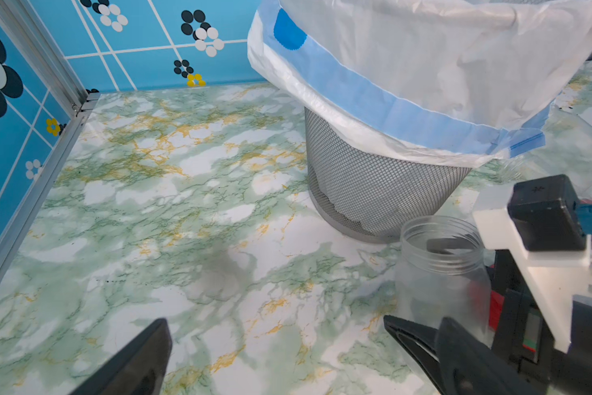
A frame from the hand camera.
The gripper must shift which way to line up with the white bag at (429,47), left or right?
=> Right
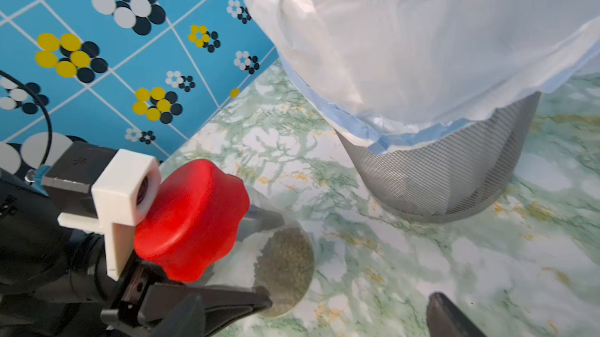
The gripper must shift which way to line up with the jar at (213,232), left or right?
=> Left
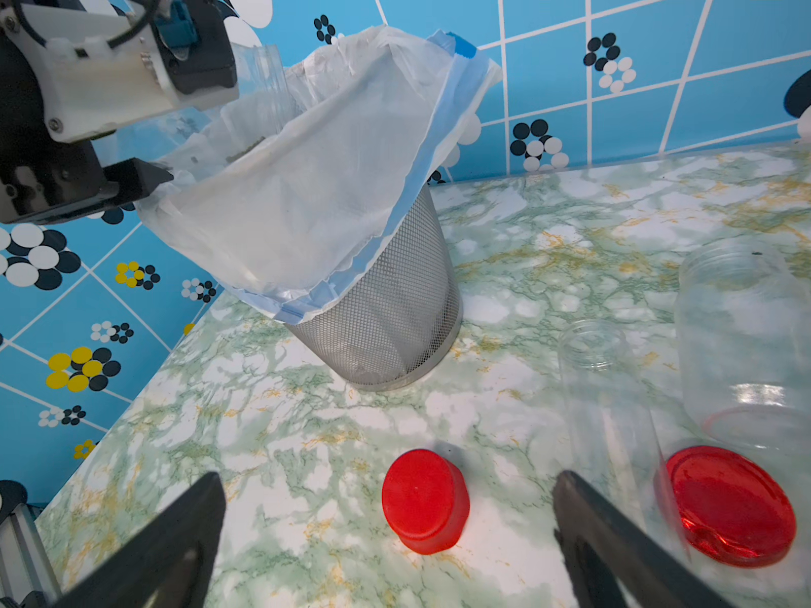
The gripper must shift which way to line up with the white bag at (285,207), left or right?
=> Left
